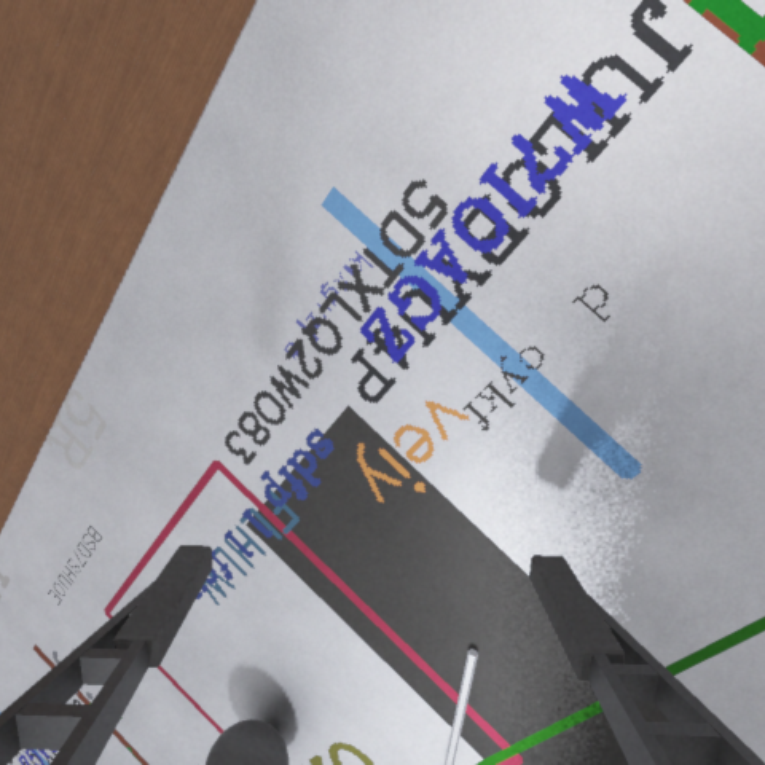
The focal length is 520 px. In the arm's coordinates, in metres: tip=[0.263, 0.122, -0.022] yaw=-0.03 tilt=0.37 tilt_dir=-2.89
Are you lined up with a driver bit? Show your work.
Driver bit: pixel (461, 706)
Spot straight below the gripper: (410, 496)
Error right in the picture ≈ 0.022 m
Error up in the picture ≈ -0.074 m
Picture right, in the arm's axes = (cos(yaw), sin(yaw)) = (cos(-0.03), sin(-0.03)) = (1.000, -0.030)
Picture up, in the arm's axes = (-sin(yaw), cos(yaw)) = (0.030, 1.000)
Move = error right · picture right + error up · picture up = 0.022 · (1.000, -0.030) + (-0.074) · (0.030, 1.000) = (0.020, -0.075) m
New position = tip + move = (0.263, 0.122) + (0.020, -0.075) = (0.283, 0.047) m
Length of the move = √(0.020² + (-0.075)²) = 0.078 m
Lined up (within 0.02 m)? 0.078 ≥ 0.02, so no
